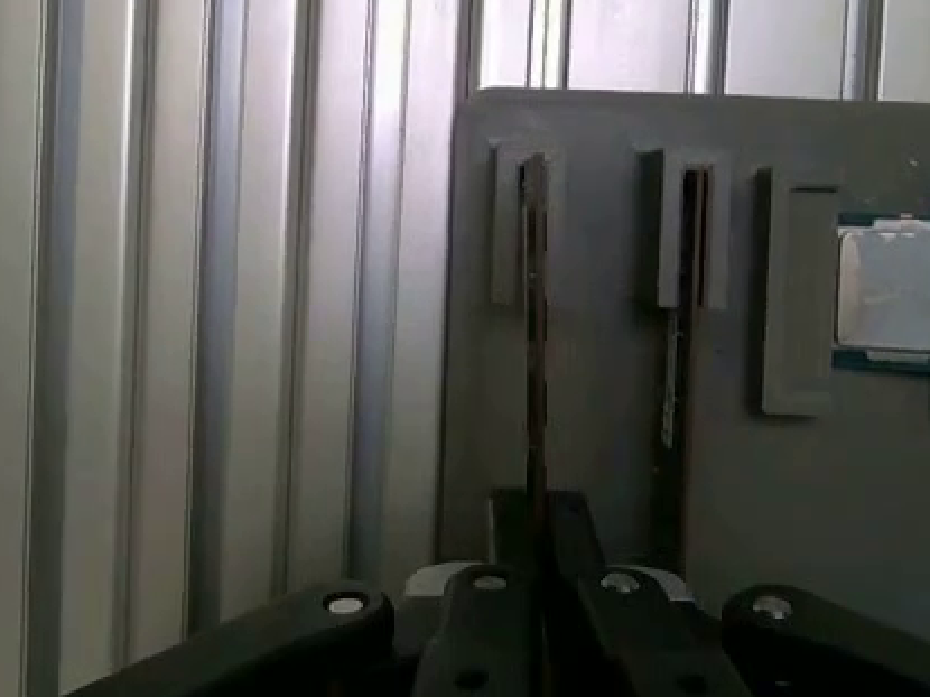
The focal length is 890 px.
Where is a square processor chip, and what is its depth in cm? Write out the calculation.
Position in the image: (910, 310)
Edges: (908, 371), (915, 217)
Size in pixels = √((915 - 908)² + (371 - 217)²) = 154 px
Actual size ≈ 3.7 cm
Distance = focal length · actual size / size in pixels = 890 · 3.7 / 154 = 21.4 cm
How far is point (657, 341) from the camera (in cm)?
21.2
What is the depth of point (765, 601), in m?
0.11
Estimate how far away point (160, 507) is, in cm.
22.0
